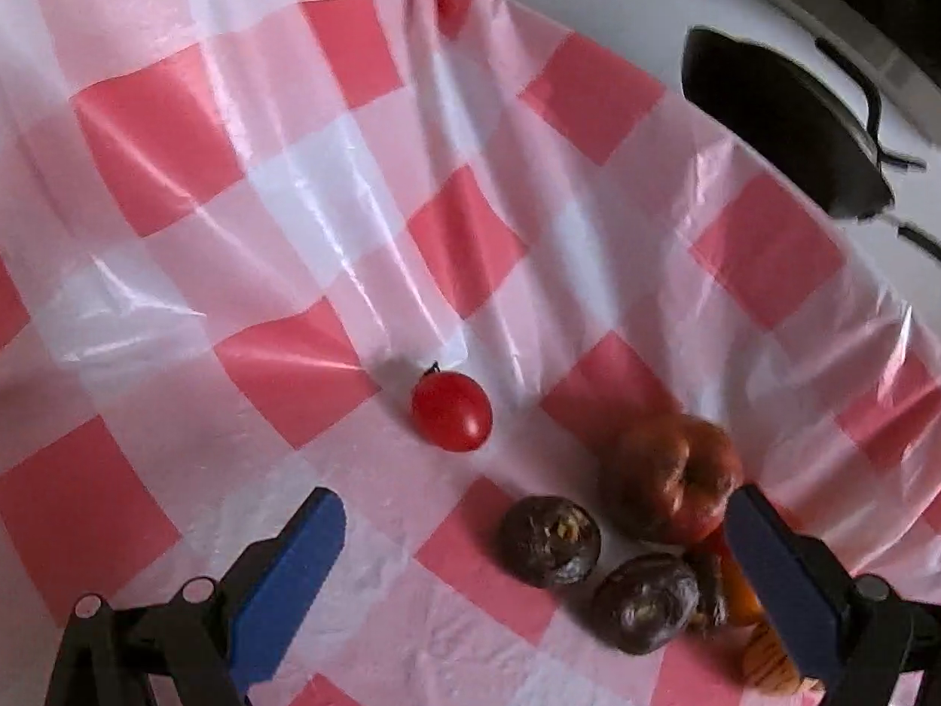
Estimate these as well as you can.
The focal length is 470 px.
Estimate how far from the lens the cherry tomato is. Approximately 7.2 inches
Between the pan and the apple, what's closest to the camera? The apple
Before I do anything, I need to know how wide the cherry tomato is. Approximately 1.4 inches
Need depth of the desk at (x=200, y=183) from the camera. Approximately 4.5 inches
